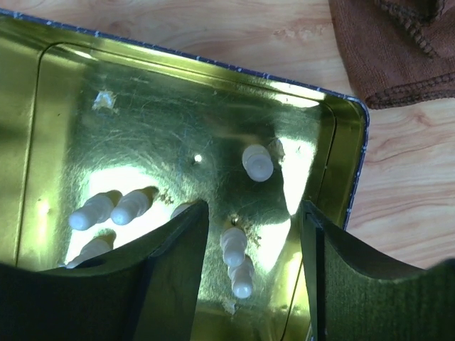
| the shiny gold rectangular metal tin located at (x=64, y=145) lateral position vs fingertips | Left by 109 mm |
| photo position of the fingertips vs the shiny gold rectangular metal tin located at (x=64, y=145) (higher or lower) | Lower |
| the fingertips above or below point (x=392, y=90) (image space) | Below |
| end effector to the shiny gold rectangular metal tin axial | 40 mm |
